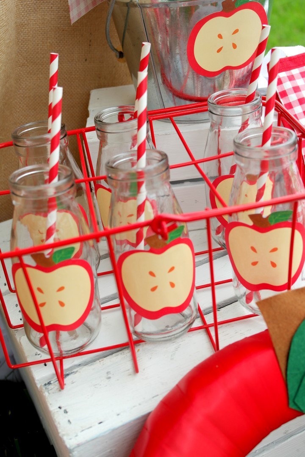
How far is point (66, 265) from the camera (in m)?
0.366
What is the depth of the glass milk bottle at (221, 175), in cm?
47.8
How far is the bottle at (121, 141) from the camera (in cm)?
47.4
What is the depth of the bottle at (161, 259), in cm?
39.7
